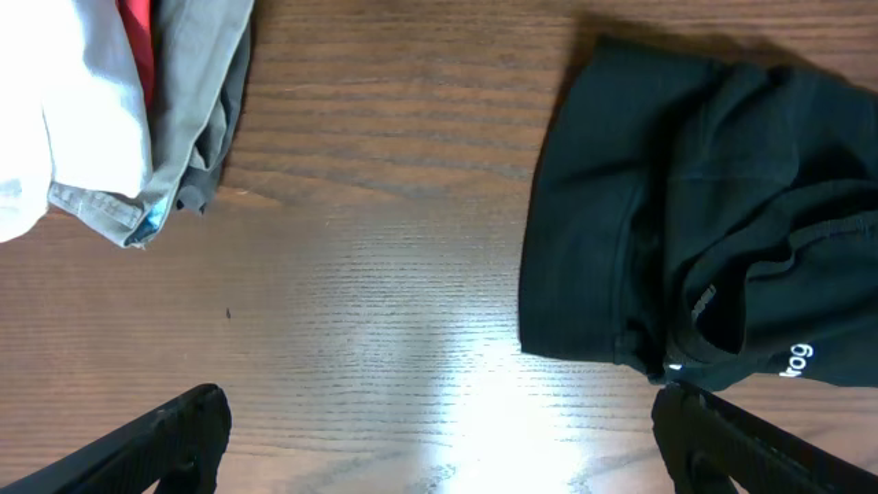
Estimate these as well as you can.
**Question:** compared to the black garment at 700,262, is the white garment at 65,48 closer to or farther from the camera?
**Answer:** closer

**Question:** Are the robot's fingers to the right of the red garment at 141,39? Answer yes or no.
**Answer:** yes

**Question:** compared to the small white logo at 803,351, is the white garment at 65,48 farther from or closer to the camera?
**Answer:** closer

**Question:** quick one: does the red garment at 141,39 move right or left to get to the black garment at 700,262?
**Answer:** right

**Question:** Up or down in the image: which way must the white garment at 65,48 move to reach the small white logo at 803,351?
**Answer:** down

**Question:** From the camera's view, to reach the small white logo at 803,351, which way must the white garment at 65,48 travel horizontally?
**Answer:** right

